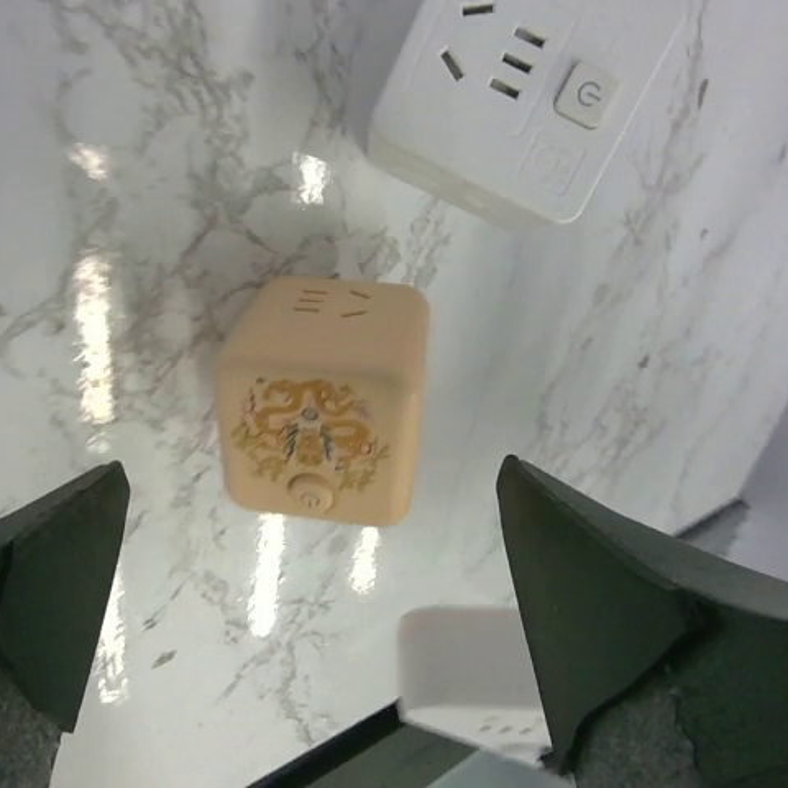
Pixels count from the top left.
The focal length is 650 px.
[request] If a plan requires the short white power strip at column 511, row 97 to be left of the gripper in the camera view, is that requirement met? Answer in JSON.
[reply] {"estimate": "no"}
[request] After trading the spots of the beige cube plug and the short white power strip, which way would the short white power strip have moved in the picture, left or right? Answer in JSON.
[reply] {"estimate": "left"}
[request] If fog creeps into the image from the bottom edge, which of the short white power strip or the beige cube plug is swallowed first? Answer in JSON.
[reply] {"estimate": "the beige cube plug"}
